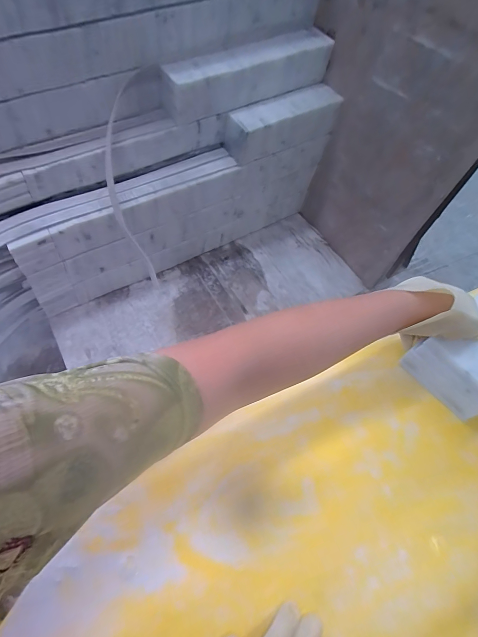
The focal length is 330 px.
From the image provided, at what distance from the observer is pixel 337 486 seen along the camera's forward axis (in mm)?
372

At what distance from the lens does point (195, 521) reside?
359 mm

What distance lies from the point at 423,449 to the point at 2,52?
105.4 centimetres

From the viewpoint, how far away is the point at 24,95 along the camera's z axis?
76.7cm

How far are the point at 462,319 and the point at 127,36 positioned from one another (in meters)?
0.96

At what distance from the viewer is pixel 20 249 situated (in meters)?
0.83

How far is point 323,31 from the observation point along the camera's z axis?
972 mm

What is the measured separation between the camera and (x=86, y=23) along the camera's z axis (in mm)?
729

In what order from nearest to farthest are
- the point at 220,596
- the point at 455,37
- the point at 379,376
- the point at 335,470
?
the point at 220,596
the point at 335,470
the point at 379,376
the point at 455,37

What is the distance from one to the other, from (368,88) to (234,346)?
0.98 m

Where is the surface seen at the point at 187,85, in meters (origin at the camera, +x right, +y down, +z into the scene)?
(-0.130, -0.594, 0.832)

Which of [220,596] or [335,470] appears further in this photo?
[335,470]

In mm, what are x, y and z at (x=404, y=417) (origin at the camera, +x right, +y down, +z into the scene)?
(205, 123, 405)

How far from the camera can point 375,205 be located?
1.02 meters

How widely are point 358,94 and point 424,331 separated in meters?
0.88

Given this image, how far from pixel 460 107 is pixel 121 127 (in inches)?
33.59

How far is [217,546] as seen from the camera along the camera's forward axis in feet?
1.14

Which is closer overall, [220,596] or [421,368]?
[220,596]

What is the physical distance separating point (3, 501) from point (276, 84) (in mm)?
1087

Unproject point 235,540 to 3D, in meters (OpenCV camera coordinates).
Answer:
(-0.004, 0.238, 0.350)

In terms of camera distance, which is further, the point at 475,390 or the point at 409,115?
the point at 409,115

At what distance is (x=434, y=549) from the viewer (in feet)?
1.13

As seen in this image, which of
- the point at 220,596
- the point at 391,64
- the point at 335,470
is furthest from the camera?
the point at 391,64
